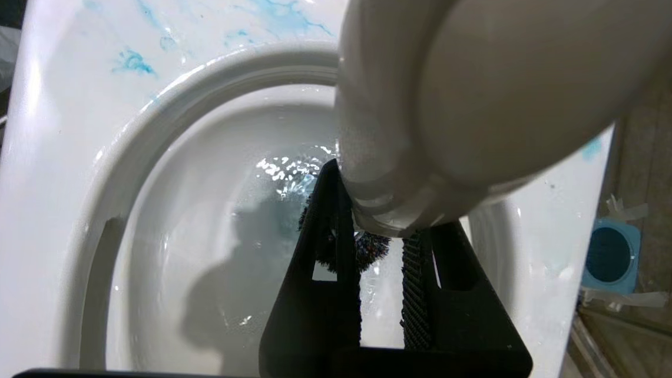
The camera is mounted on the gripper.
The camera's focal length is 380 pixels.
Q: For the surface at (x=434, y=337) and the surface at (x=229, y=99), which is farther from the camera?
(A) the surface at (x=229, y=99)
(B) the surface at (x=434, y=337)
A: (A)
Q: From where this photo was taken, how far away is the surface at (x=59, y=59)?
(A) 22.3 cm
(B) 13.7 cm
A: (A)
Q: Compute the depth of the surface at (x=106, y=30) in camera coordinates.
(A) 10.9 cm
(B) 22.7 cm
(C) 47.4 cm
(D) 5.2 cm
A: (B)
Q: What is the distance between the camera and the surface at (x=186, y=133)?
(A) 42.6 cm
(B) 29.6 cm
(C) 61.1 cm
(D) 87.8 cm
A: (B)
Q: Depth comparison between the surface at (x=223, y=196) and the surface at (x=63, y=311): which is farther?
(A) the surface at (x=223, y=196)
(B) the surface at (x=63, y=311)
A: (A)
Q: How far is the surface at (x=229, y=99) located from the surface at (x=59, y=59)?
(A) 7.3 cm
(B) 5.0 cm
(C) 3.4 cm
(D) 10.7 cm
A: (D)
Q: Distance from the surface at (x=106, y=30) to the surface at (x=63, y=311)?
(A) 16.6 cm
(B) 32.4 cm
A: (A)
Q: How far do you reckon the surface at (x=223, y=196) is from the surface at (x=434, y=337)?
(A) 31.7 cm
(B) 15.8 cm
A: (A)
